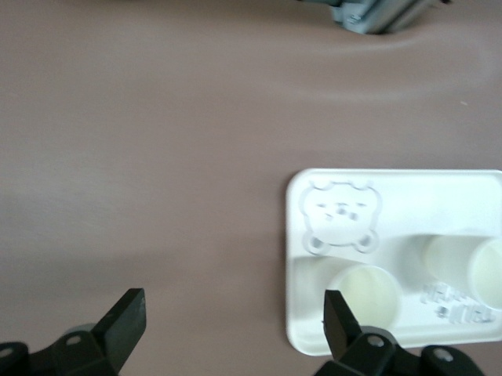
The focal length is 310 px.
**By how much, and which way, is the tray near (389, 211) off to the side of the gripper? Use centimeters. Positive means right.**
18.0

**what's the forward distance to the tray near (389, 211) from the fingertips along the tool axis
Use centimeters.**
21.7

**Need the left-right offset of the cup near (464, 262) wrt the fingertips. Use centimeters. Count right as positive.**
23.3

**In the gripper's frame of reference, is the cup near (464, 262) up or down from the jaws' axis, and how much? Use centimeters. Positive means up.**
-2.6

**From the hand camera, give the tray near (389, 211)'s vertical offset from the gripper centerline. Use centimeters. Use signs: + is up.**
1.9

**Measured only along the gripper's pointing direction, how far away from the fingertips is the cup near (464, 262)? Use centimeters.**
15.3

